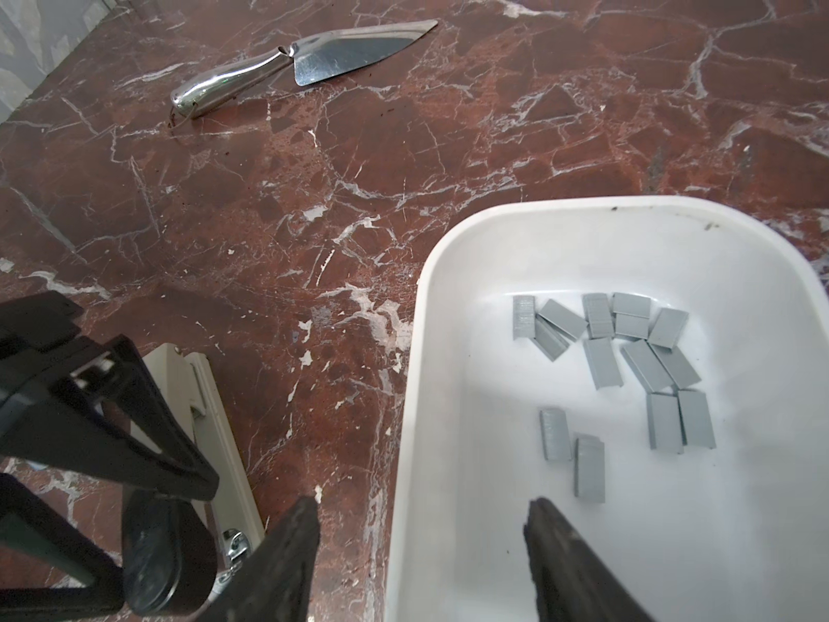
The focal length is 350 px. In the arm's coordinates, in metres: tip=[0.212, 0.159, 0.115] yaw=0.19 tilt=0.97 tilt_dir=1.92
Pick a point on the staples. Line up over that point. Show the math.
Staples: at (633, 345)
Going straight down, the gripper lands at: (456, 511)
Gap right in the image ≈ 0.104 m
Gap up in the image ≈ 0.076 m
Image right, in the arm's axes = (cos(yaw), sin(yaw)) = (cos(0.19), sin(0.19)) = (0.982, 0.189)
Image up, in the arm's axes = (-sin(yaw), cos(yaw)) = (-0.189, 0.982)
Move = gap right × image right + gap up × image up = 0.104 × (0.982, 0.189) + 0.076 × (-0.189, 0.982) = (0.088, 0.094) m
Goal = tip + move = (0.212, 0.159) + (0.088, 0.094) = (0.300, 0.253) m
Distance to move = √(0.088² + 0.094²) = 0.129 m
Lined up before moving (within 0.02 m)? 0.129 ≥ 0.02, so no
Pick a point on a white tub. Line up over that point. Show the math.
White tub: at (579, 208)
Going straight down, the gripper lands at: (456, 511)
Gap right in the image ≈ 0.075 m
Gap up in the image ≈ 0.124 m
Image right, in the arm's axes = (cos(yaw), sin(yaw)) = (cos(0.19), sin(0.19)) = (0.982, 0.189)
Image up, in the arm's axes = (-sin(yaw), cos(yaw)) = (-0.189, 0.982)
Move = gap right × image right + gap up × image up = 0.075 × (0.982, 0.189) + 0.124 × (-0.189, 0.982) = (0.050, 0.136) m
Goal = tip + move = (0.212, 0.159) + (0.050, 0.136) = (0.262, 0.295) m
Distance to move = √(0.050² + 0.136²) = 0.145 m
Lined up before moving (within 0.02 m)? 0.145 ≥ 0.02, so no
